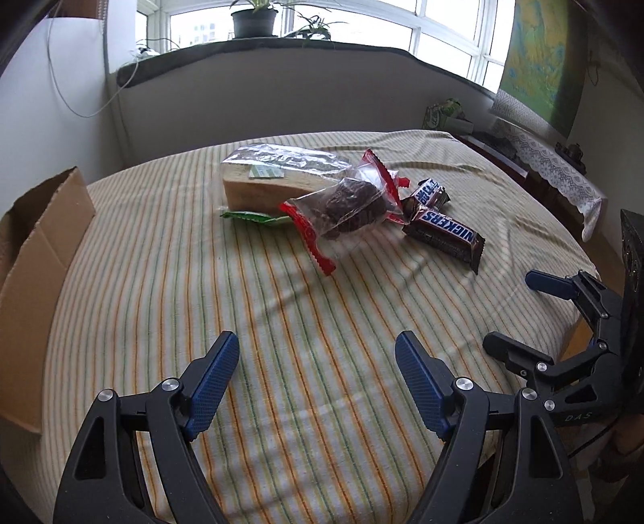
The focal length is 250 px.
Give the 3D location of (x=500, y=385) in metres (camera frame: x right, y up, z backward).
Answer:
(0.116, -0.074, -0.111)

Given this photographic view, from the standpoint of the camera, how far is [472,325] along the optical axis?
0.459ft

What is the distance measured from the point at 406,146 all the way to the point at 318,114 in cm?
45.8

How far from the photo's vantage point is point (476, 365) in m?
0.121

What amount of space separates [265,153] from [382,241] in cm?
12.6

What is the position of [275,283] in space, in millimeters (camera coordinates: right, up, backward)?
(-26, -9, -152)

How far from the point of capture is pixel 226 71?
1.591 feet

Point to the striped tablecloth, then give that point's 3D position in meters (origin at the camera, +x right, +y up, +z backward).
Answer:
[281, 322], at (-0.020, -0.030, -0.135)

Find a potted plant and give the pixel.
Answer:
[253, 17]

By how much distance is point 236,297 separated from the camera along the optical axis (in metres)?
0.143

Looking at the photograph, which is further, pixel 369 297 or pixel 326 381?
pixel 369 297

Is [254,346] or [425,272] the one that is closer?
[254,346]

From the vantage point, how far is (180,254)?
0.164 m

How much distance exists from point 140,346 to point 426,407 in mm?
149

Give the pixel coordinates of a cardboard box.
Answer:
(36,258)

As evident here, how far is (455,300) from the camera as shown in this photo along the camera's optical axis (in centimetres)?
15.3

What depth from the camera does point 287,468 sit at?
8.3 centimetres

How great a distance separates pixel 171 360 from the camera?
111 millimetres

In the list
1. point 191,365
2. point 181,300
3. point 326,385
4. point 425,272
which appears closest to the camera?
point 191,365

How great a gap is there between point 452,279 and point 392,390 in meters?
0.099

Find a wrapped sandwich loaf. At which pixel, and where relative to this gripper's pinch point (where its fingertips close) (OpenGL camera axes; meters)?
(273, 177), offset (-0.034, 0.105, -0.052)

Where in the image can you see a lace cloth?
[552,177]
